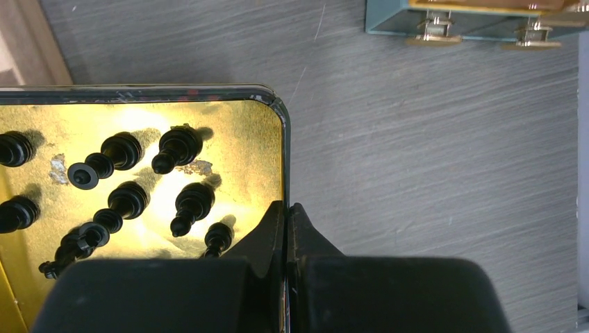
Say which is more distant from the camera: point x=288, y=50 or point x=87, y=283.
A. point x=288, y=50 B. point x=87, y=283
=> A
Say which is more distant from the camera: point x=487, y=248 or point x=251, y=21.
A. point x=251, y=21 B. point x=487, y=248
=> B
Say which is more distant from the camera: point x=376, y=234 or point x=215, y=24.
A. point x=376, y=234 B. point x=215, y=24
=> A
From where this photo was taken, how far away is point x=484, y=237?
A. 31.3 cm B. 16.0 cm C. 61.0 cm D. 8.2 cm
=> A
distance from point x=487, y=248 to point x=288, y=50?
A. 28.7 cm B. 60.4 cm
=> A
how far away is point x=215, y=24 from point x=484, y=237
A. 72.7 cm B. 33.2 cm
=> B
